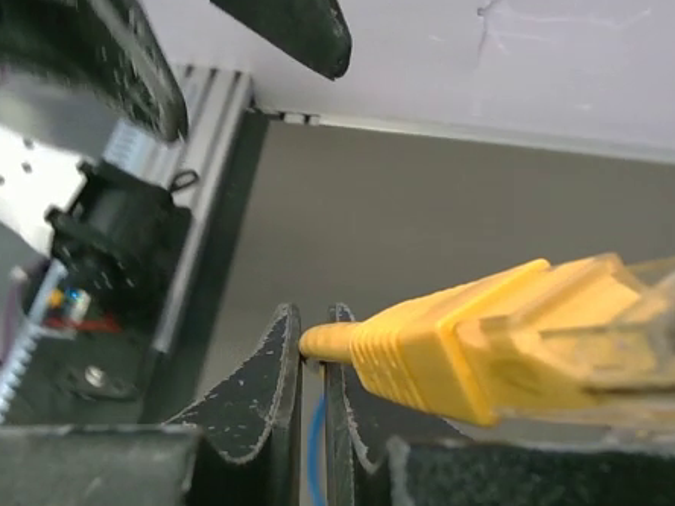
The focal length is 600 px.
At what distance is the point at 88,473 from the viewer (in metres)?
0.03

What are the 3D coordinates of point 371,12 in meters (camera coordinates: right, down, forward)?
(0.036, -0.255, 0.625)

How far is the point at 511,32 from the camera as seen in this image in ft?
2.04

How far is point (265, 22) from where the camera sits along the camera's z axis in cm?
17.5

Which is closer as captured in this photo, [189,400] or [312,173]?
[189,400]

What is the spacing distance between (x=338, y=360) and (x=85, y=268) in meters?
0.38

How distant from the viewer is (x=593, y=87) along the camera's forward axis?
2.176ft

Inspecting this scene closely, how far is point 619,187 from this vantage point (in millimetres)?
629

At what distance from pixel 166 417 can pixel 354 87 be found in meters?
0.43

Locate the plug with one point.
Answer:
[575, 342]

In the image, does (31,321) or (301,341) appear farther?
(31,321)

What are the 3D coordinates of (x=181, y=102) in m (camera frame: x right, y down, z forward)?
(-0.035, -0.034, 0.131)

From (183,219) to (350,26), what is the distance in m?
0.28

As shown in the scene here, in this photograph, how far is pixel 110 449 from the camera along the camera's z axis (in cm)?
3.4

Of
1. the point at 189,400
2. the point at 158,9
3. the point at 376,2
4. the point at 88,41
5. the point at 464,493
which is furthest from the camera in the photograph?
the point at 158,9

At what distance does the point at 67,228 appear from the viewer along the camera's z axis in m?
0.41

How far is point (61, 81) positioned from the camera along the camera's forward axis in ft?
0.49
